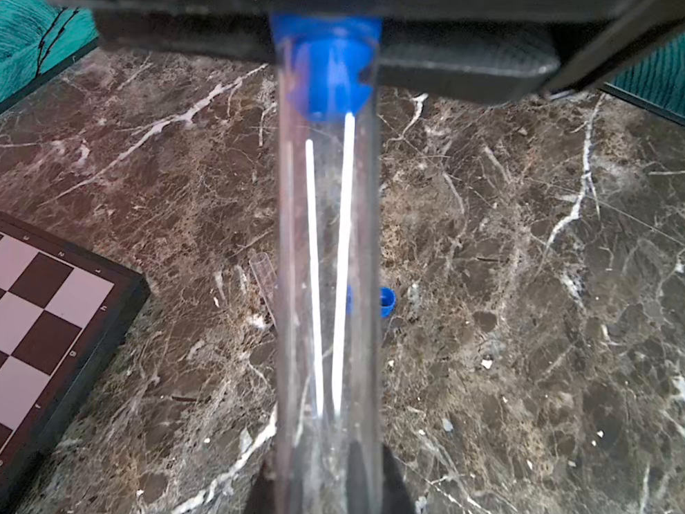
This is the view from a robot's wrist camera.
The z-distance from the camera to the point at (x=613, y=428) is 0.338 m.
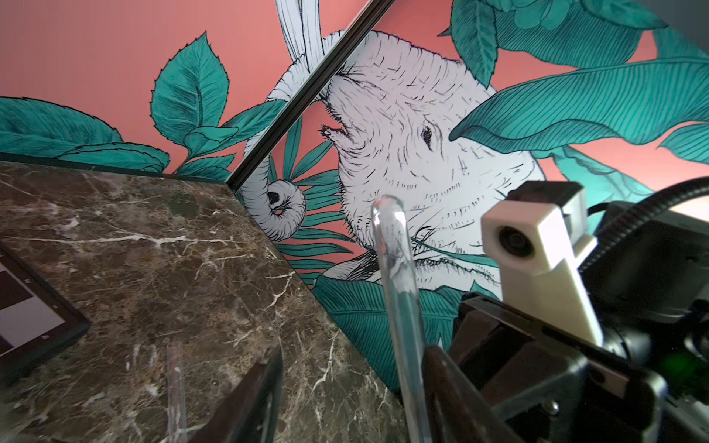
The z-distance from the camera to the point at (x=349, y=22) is 0.647 m.
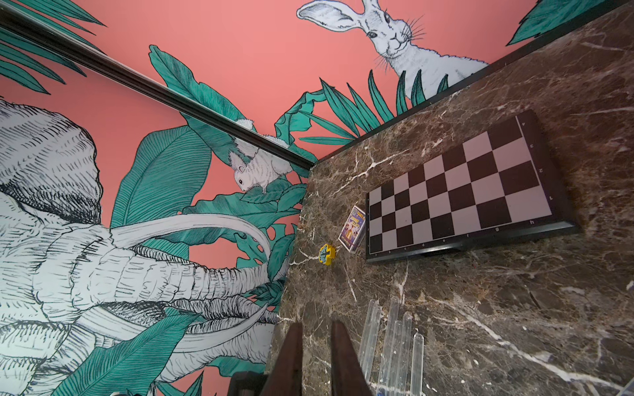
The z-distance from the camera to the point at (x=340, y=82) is 0.507 m.
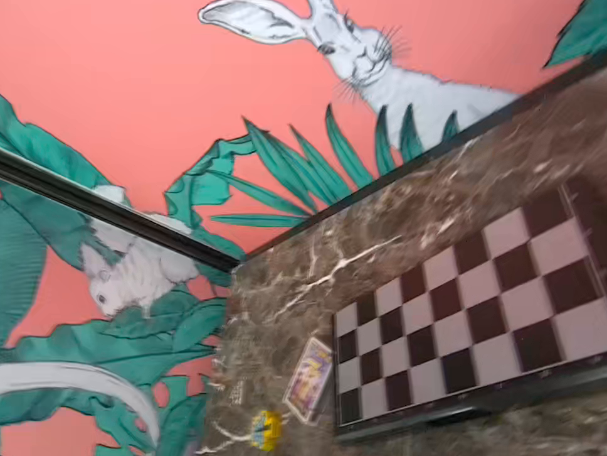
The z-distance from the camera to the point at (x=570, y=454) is 0.295 m.
